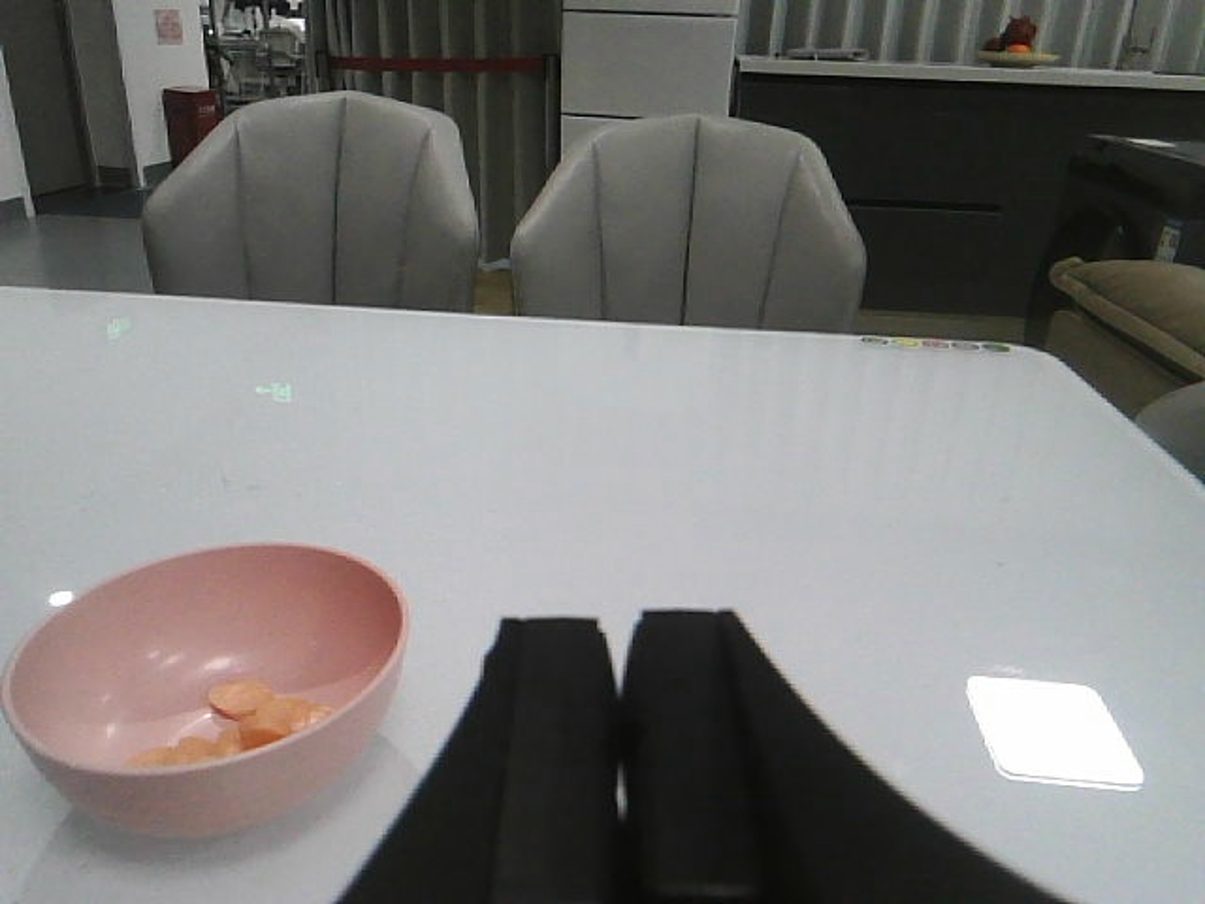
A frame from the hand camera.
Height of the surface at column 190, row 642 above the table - 0.024 m
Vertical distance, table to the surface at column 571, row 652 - 0.201 m
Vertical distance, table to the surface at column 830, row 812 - 0.210 m
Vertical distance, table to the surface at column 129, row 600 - 0.047 m
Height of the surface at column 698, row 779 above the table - 0.202 m
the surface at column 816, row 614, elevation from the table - 0.000 m
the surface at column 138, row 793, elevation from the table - 0.047 m
